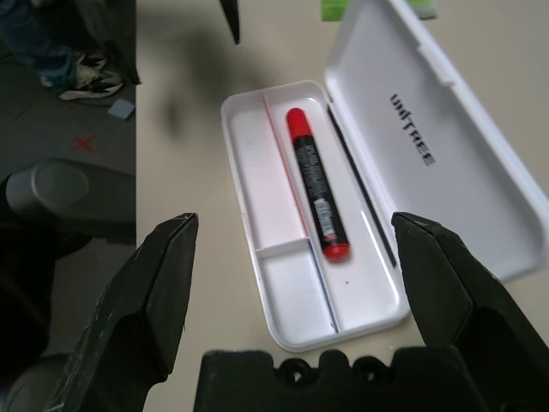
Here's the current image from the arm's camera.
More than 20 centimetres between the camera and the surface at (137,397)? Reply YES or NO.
NO.
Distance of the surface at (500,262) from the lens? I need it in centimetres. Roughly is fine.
Around 14 centimetres.
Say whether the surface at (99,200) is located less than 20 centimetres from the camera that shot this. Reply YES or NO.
NO.
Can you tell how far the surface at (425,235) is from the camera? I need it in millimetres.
It's about 99 millimetres away.
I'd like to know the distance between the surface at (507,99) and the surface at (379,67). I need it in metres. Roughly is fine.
It comes to 0.13 metres.
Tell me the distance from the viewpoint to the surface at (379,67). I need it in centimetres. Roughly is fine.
Roughly 21 centimetres from the viewpoint.
